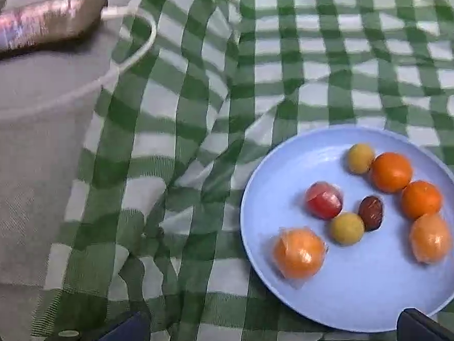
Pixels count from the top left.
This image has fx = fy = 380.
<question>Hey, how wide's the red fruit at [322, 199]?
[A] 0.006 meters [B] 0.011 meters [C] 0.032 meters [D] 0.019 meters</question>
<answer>[C] 0.032 meters</answer>
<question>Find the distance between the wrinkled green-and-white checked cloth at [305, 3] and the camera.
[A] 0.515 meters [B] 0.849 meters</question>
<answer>[A] 0.515 meters</answer>
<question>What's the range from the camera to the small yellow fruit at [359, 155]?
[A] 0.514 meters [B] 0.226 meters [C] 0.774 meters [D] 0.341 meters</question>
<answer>[D] 0.341 meters</answer>
